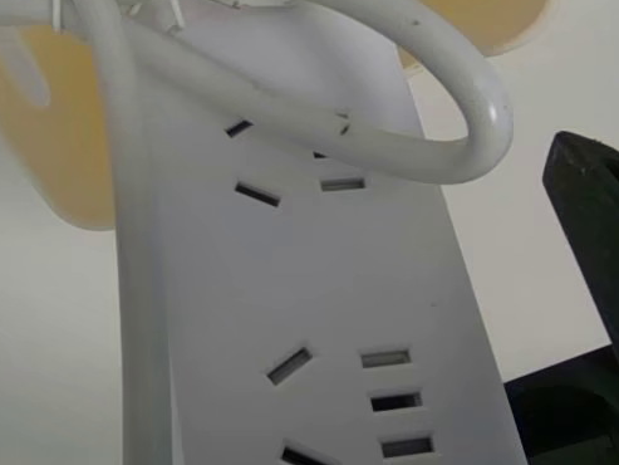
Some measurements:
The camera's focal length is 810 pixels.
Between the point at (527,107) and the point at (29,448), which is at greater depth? The point at (29,448) lies farther out.
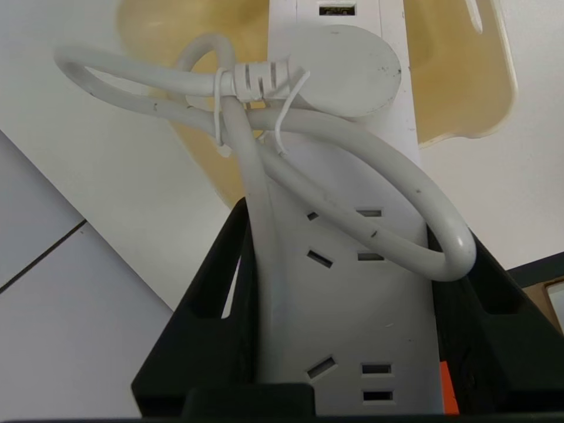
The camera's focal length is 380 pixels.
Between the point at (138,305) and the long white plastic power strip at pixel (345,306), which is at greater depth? The point at (138,305) lies farther out.
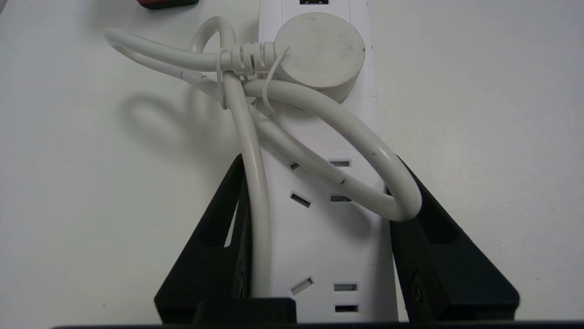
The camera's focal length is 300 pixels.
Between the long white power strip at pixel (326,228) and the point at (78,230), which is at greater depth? The point at (78,230) lies farther out.
